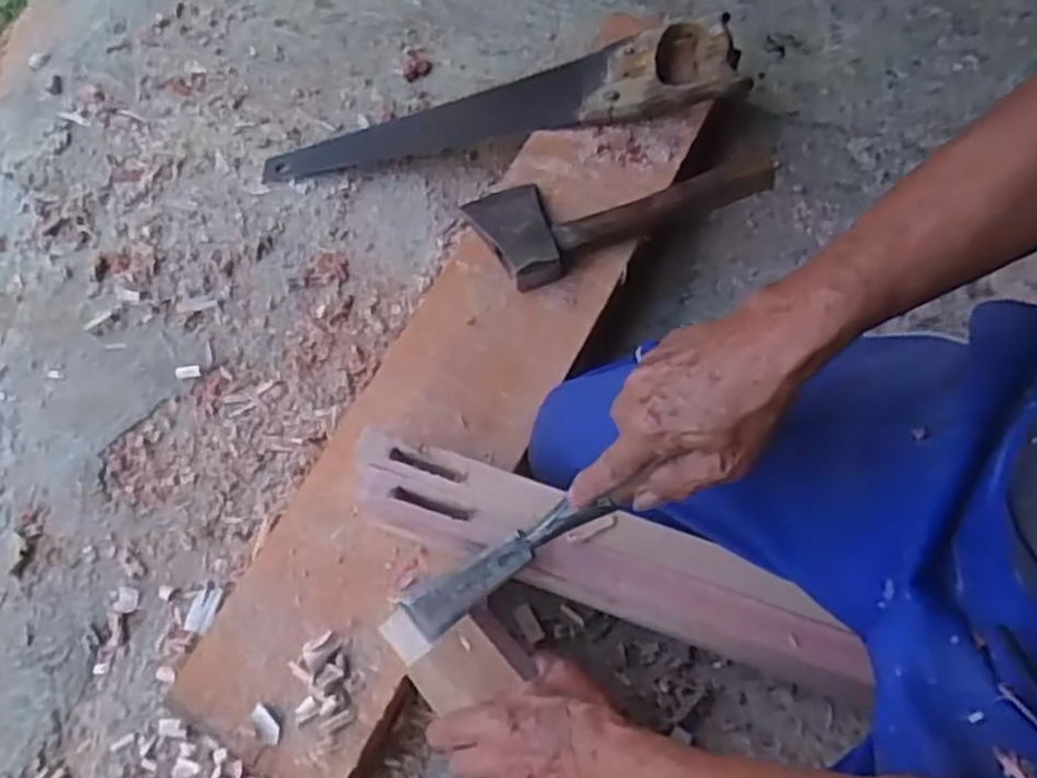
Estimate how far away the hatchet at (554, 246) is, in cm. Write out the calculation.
Edges: (497, 256), (766, 156)
Real size ~ 28.0 cm
Apparent size = sqrt((766 - 497)**2 + (256 - 156)**2) = 287 px
Focal length ~ 830 px
Depth = focal length * real size / apparent size = 830 * 28.0 / 287 = 81.0 cm
